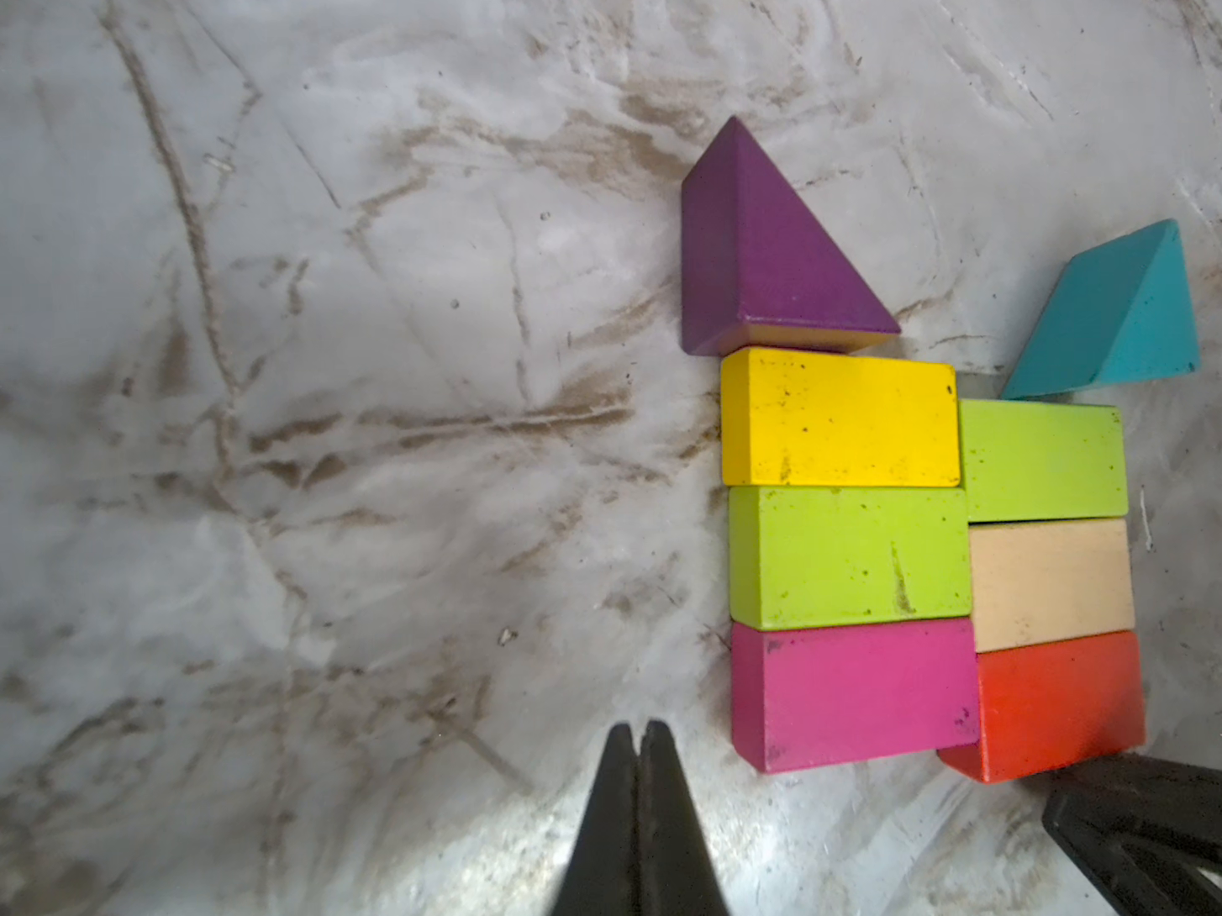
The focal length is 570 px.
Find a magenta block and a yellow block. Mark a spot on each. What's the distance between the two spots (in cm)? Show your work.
Magenta block: pixel (848, 693), depth ≈ 12.9 cm
Yellow block: pixel (825, 420), depth ≈ 13.3 cm
Offset across the image ≈ 5.8 cm
Depth offset = 13.3 - 12.9 = 0.4 cm
Distance = √(offset across the image² + depth offset²) = √(5.8² + 0.4²) = 5.8 cm
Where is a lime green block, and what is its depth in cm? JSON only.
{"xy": [837, 556], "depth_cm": 13.1}
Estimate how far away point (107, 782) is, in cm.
9.9
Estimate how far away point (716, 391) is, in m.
0.142
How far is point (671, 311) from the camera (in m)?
0.140
